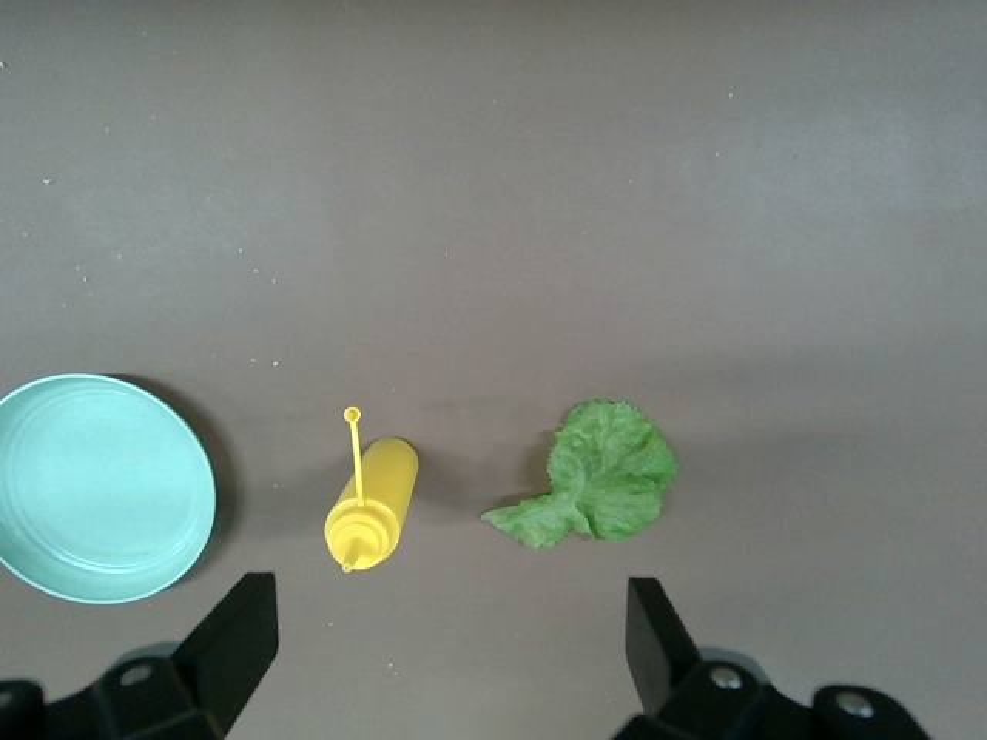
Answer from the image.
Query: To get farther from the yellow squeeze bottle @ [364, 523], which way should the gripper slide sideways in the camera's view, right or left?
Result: right
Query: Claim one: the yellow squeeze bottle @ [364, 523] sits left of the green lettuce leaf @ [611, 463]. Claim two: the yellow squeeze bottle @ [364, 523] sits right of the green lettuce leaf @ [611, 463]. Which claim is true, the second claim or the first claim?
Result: the first claim
